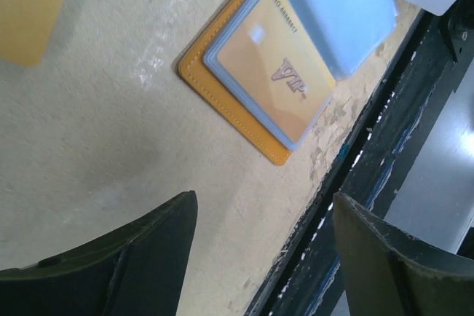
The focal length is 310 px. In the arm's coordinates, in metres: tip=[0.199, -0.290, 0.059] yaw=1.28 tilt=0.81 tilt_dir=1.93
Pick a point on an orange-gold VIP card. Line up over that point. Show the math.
Orange-gold VIP card: pixel (263, 60)
Spot straight below the gripper: (208, 161)
Error right in the picture ≈ 0.032 m
Error up in the picture ≈ 0.058 m
Picture right, in the arm's axes = (cos(yaw), sin(yaw)) = (cos(1.28), sin(1.28)) = (0.287, 0.958)
Picture up, in the arm's axes = (-sin(yaw), cos(yaw)) = (-0.958, 0.287)
Move = error right * picture right + error up * picture up = 0.032 * (0.287, 0.958) + 0.058 * (-0.958, 0.287) = (-0.046, 0.047) m
Target = tip + move = (0.199, -0.290) + (-0.046, 0.047) = (0.153, -0.243) m
Distance to move = sqrt((-0.046)^2 + 0.047^2) = 0.066 m
Lined up before moving (within 0.02 m)? 0.066 >= 0.02, so no
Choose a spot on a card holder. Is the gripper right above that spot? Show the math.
Card holder: pixel (194, 71)
Spot straight below the gripper: (208, 161)
Error right in the picture ≈ -0.008 m
Error up in the picture ≈ 0.054 m
Picture right, in the arm's axes = (cos(yaw), sin(yaw)) = (cos(1.28), sin(1.28)) = (0.287, 0.958)
Picture up, in the arm's axes = (-sin(yaw), cos(yaw)) = (-0.958, 0.287)
Move = error right * picture right + error up * picture up = -0.008 * (0.287, 0.958) + 0.054 * (-0.958, 0.287) = (-0.054, 0.008) m
Target = tip + move = (0.199, -0.290) + (-0.054, 0.008) = (0.145, -0.282) m
Distance to move = sqrt((-0.054)^2 + 0.008^2) = 0.055 m
Lined up (within 0.02 m)? 0.055 >= 0.02, so no
